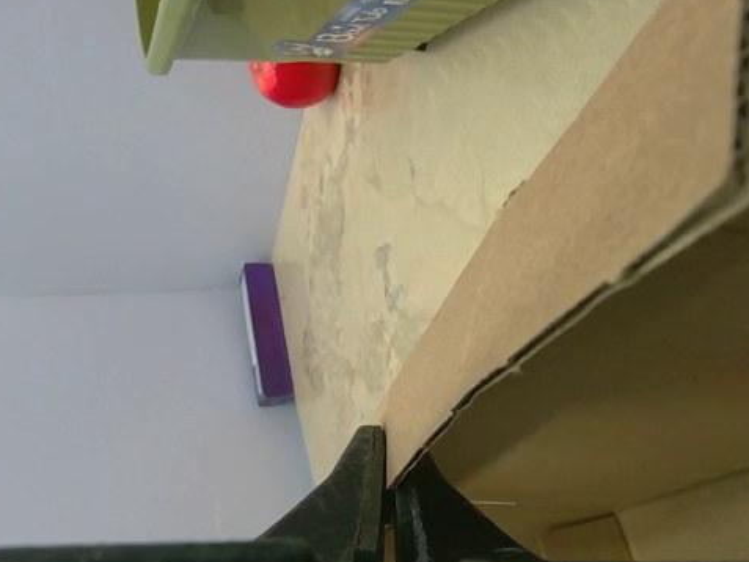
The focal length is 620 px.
Work out how far the green basket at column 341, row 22 is from the camera's viewpoint.
About 28.9 cm
Work out how far the box at column 647, row 374 is from the camera's viewpoint.
About 12.2 cm
Horizontally speaking, is the box at column 647, row 374 right of the tool tip?
Yes
Exercise: find the lateral displacement from the fingertips to the green basket.
Left: 2.5 cm
